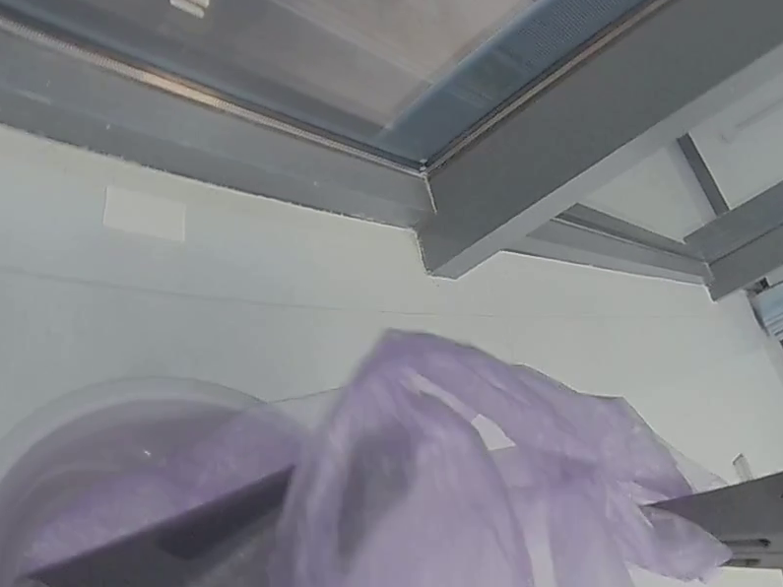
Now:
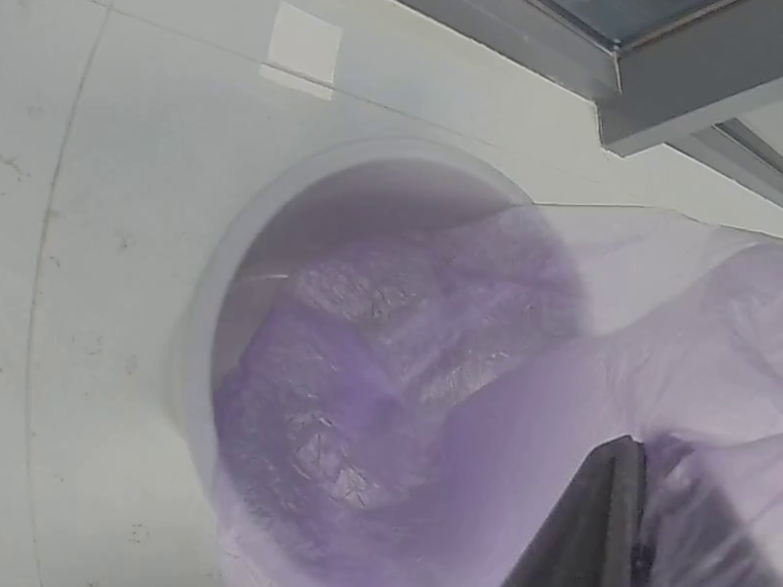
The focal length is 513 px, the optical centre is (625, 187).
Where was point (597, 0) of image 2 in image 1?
[400, 120]
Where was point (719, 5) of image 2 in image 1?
[515, 105]
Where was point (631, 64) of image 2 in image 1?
[443, 180]
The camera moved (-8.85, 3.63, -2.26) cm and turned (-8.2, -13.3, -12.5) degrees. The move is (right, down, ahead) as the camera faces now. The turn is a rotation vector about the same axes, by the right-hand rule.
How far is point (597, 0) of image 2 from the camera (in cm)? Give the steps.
Match in image 1: (400, 120)
Lens distortion: too large to triangulate
Depth ≈ 70.1 cm
